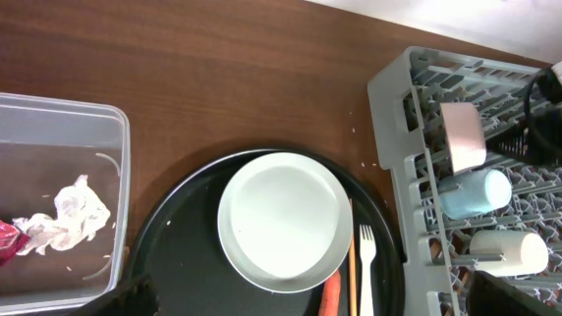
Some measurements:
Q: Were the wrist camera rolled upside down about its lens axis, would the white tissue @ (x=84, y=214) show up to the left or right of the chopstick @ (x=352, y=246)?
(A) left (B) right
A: (B)
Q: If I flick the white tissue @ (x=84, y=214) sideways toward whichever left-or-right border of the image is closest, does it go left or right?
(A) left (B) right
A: (A)
